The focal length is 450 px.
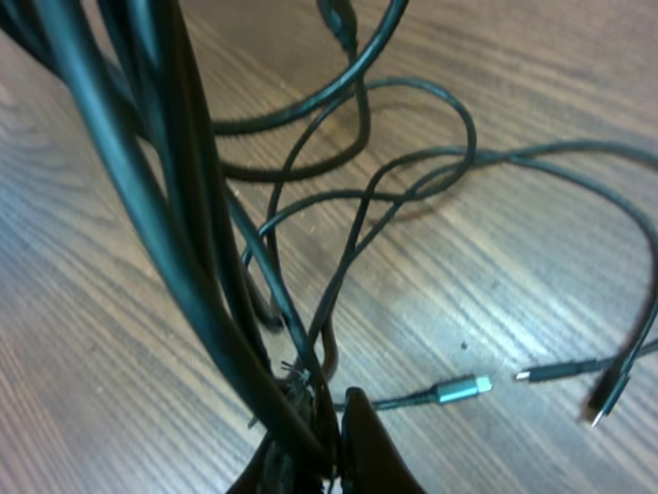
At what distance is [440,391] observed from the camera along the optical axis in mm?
241

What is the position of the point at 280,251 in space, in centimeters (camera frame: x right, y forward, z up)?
(-3.2, 29.4, -0.3)

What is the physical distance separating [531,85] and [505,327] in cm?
15.3

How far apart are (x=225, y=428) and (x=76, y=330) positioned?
139 millimetres

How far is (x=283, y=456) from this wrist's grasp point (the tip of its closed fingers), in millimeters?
33

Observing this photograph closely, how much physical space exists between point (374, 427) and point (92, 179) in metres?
0.357

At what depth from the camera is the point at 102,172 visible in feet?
1.176

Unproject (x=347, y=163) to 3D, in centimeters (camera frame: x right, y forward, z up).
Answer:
(1.2, 29.8, 5.6)

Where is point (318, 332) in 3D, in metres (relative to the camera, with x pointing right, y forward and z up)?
(-0.006, 0.271, -0.052)

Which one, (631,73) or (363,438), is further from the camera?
(631,73)

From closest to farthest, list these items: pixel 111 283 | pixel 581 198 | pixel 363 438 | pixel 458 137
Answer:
pixel 363 438 → pixel 581 198 → pixel 458 137 → pixel 111 283

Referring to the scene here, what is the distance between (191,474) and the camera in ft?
0.888

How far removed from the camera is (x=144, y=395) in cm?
29.4

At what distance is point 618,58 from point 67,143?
1.362 ft

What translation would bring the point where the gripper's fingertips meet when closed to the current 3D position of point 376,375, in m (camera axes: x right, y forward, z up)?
(0.025, 0.161, -0.039)

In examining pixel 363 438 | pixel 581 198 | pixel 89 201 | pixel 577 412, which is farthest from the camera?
pixel 89 201

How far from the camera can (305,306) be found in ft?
0.917

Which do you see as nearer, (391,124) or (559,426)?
(559,426)

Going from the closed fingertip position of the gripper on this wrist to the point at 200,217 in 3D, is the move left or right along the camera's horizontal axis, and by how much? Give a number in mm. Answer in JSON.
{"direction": "left", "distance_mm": 22}

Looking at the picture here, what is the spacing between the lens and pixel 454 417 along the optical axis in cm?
23.8

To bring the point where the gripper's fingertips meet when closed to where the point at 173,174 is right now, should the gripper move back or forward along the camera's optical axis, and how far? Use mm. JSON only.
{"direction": "back", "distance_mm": 27}

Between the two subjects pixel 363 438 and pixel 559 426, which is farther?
pixel 559 426

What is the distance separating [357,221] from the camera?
28.5cm

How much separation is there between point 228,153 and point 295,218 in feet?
0.256

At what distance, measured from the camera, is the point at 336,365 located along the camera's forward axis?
10.38 inches

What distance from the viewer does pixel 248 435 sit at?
26.7cm

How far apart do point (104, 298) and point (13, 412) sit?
4.01 inches
